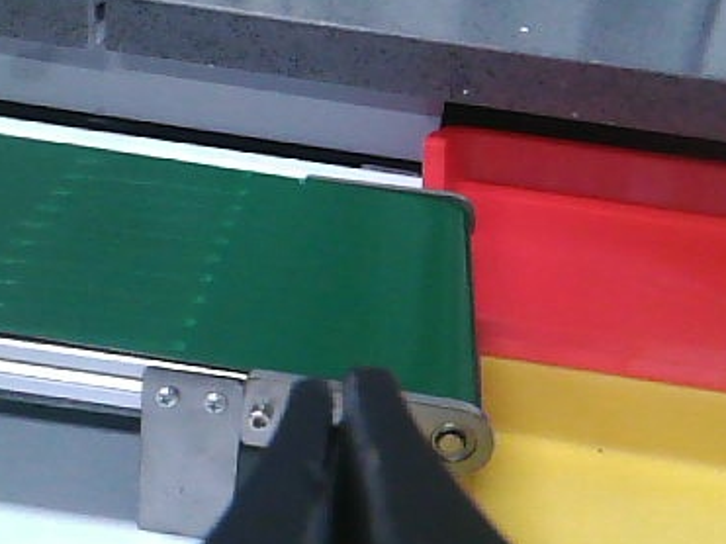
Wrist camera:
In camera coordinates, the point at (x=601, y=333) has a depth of 48.8cm.
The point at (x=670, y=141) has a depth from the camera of 60.6cm.
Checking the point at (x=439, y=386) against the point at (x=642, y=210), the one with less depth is the point at (x=439, y=386).
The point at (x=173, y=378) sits 31.2cm from the camera.
